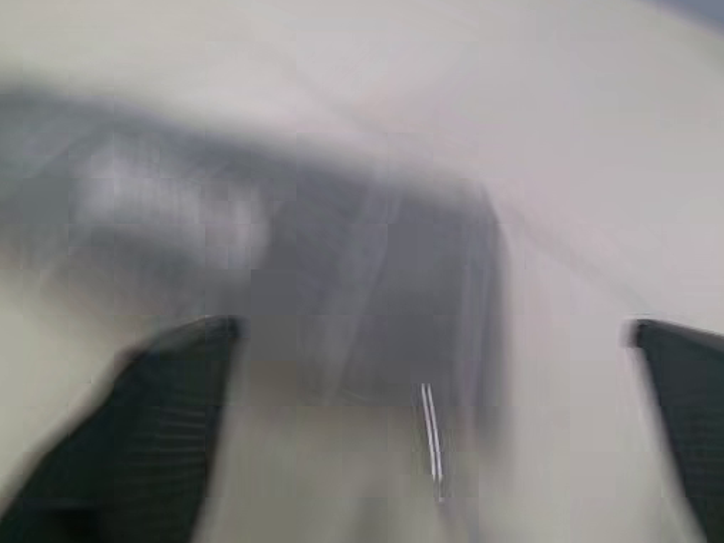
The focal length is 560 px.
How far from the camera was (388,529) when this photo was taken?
14.9 cm

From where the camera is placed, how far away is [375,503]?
0.499ft

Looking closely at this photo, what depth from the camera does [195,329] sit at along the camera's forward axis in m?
0.093

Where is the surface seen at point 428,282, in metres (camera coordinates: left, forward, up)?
(-0.025, 0.212, -0.004)

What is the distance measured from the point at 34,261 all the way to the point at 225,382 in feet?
0.442

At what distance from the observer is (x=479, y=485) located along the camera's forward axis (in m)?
0.160

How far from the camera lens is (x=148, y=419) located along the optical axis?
0.067m

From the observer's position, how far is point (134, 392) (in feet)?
0.225

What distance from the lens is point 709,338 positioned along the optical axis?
8.1 cm

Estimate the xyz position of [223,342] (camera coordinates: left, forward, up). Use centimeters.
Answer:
(2.3, 9.4, -1.2)

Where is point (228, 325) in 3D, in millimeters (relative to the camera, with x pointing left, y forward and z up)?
(23, 97, -9)

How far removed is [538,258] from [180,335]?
185mm

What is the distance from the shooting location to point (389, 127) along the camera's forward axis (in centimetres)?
29.7

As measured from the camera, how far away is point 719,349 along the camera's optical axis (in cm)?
7.6
